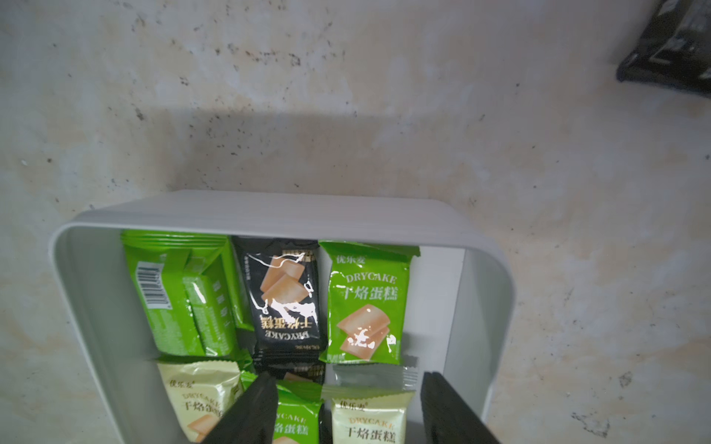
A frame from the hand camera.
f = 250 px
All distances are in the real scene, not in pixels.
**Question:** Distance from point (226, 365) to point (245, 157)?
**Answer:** approximately 11.3 centimetres

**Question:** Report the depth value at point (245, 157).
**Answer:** approximately 13.8 centimetres

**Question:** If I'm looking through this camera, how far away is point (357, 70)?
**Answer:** approximately 11.8 centimetres

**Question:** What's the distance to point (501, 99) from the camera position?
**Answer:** approximately 11.5 centimetres

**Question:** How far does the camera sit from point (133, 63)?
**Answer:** approximately 12.9 centimetres

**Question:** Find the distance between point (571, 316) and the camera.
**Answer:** approximately 14.5 centimetres

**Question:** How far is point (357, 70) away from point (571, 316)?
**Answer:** approximately 17.4 centimetres

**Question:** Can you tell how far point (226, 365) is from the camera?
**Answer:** approximately 14.7 centimetres

